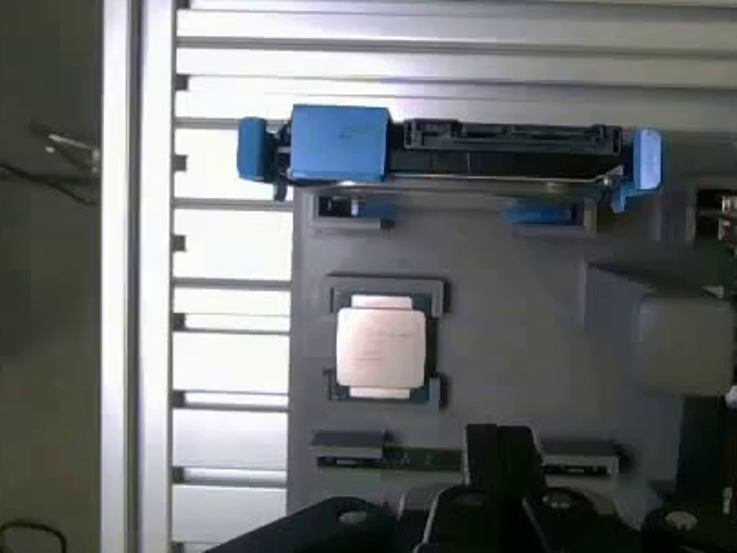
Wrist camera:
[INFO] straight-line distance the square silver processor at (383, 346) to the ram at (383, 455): 2 inches
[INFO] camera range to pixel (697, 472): 12 inches
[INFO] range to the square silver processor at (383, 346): 13 inches
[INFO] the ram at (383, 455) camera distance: 13 inches
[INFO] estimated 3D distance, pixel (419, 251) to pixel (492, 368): 3 inches
